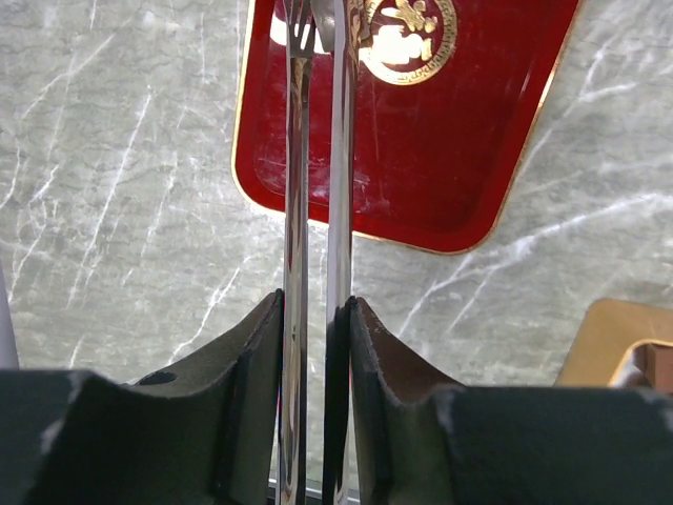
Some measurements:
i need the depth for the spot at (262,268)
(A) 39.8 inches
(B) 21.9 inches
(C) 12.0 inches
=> C
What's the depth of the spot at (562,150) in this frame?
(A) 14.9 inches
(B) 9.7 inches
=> B
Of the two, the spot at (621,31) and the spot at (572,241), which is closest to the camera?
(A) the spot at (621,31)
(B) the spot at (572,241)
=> A
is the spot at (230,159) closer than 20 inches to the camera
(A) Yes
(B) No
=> A
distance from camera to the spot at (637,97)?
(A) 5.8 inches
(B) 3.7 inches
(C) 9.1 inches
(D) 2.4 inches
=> C
